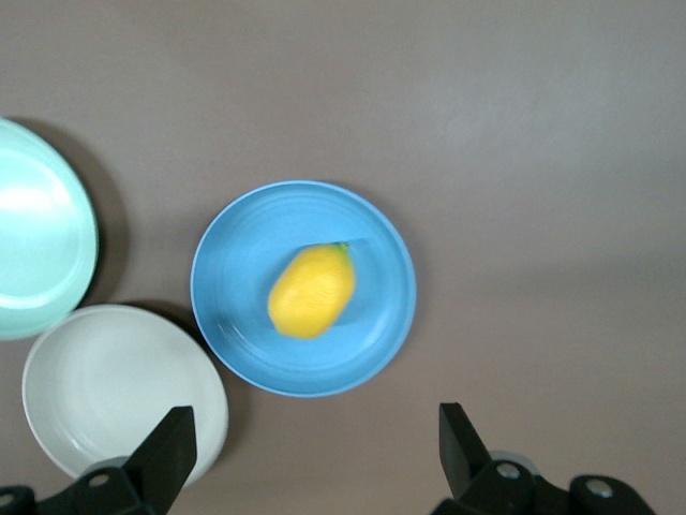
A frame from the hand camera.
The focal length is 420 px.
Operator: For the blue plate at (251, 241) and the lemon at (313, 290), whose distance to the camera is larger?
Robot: the blue plate
